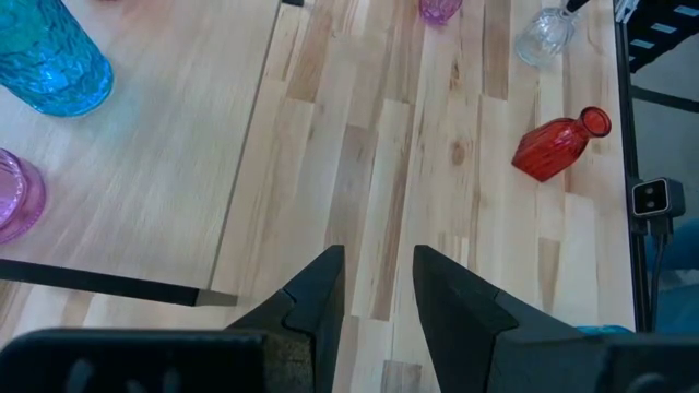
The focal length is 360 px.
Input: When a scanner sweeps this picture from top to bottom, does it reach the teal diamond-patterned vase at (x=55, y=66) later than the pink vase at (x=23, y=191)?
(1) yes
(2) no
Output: 2
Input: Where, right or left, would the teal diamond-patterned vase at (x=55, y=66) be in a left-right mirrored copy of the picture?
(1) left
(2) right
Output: 2
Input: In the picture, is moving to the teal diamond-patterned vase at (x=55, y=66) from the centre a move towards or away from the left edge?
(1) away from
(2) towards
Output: 2
